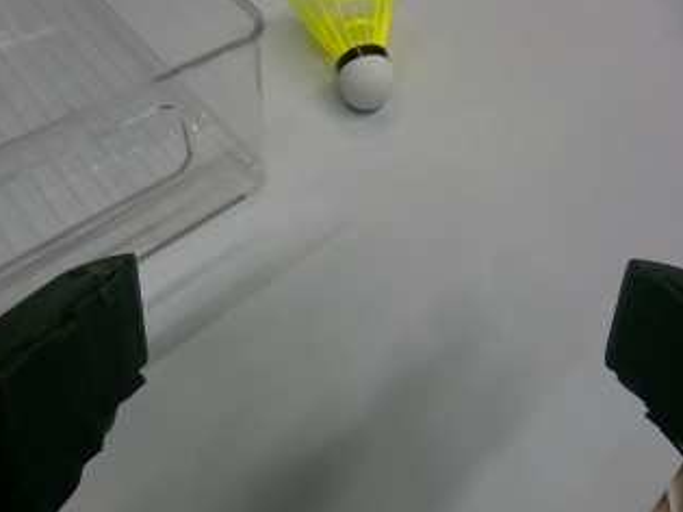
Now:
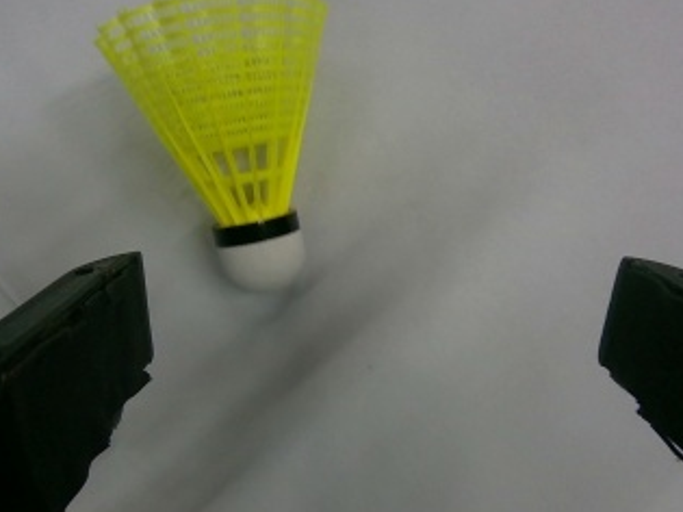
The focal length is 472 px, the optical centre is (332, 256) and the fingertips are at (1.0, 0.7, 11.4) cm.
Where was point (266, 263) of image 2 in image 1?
[367, 73]
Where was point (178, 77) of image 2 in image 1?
out of view
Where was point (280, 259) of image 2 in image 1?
[377, 72]
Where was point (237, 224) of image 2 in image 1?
[345, 51]
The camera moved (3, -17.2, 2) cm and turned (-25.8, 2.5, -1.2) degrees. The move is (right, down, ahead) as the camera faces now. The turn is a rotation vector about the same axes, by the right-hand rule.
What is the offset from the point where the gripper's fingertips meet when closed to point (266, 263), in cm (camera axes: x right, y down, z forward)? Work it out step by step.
Match in image 1: (367, 73)
Lens distortion: small
Corrected for the turn = (367, 73) rotated by (25.8, -2.5, 1.2) degrees = (363, -248)
Shift in y = -248 - 263 = -511 px
Pixels from centre = -248 - 256 = -504 px
Depth = (focal length * move down - pixels from centre * move ahead) / shift = (472 * (-17.2) - (-504) * 2) / (-511) = (-8118.4 - (-1008)) / (-511) = -7110.4 / (-511) = 13.9 cm
Right of the camera = (x - centre x) * depth / focal length = (266 - 332) * 13.9 / 472 = -1.9 cm
Down from the camera = (y - centre y) * depth / focal length = (263 - 256) * 13.9 / 472 = 0.2 cm
From the fingertips = (right, down, depth) - fingertips = (-1.9, 0.2, 13.9) - (1.0, 0.7, 11.4) = (-2.9, -0.5, 2.5) cm
Would closing now pinch that exact spot? no
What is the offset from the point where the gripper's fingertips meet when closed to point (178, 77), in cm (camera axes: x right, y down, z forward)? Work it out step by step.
Match in image 1: out of view, so can't triangulate
Depth: about 12.2 cm
Right of the camera = (x - centre x) * depth / focal length = (178 - 332) * 12.2 / 472 = -4.0 cm
Down from the camera = (y - centre y) * depth / focal length = (77 - 256) * 12.2 / 472 = -4.6 cm
From the fingertips = (right, down, depth) - fingertips = (-4.0, -4.6, 12.2) - (1.0, 0.7, 11.4) = (-5.0, -5.3, 0.8) cm
Would closing now pinch that exact spot? no
